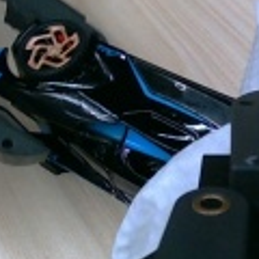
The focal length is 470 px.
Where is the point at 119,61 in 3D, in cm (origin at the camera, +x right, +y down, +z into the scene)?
(-0.2, -2.0, 14.1)

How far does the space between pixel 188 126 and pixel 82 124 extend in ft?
0.133

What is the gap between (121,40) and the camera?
0.236m

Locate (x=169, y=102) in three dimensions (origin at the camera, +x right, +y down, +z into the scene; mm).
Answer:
(10, -7, 118)

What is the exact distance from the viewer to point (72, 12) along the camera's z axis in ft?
0.529

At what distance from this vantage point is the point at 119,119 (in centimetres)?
13.5

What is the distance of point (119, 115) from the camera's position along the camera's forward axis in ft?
0.448

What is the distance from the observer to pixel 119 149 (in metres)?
0.131

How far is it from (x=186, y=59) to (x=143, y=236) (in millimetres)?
140

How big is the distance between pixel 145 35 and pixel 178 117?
124 mm

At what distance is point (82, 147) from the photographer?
15.2 cm

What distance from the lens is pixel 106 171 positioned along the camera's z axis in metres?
0.149

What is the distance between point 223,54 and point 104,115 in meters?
0.097

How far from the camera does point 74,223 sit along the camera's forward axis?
192 mm

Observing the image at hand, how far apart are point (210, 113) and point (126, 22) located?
14.1 centimetres

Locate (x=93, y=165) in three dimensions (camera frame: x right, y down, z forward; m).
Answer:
(-0.010, 0.011, 0.154)

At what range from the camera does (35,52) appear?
0.151 m

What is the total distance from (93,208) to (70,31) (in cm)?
7.5
